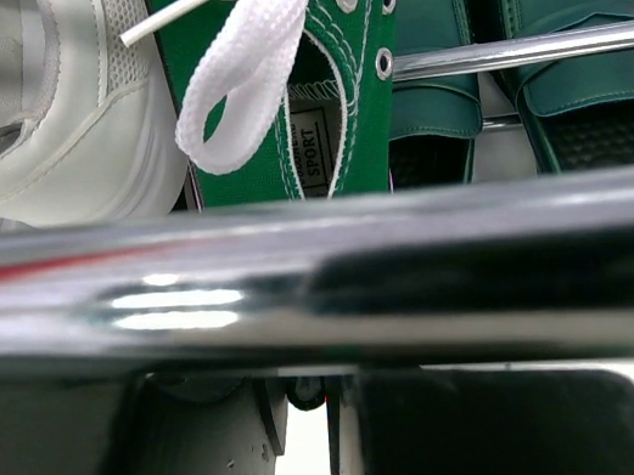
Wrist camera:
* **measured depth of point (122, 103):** 14.6 centimetres
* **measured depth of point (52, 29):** 13.1 centimetres
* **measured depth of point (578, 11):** 23.4 centimetres
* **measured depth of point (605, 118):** 24.8 centimetres
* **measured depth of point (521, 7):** 24.9 centimetres
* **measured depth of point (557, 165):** 24.5 centimetres
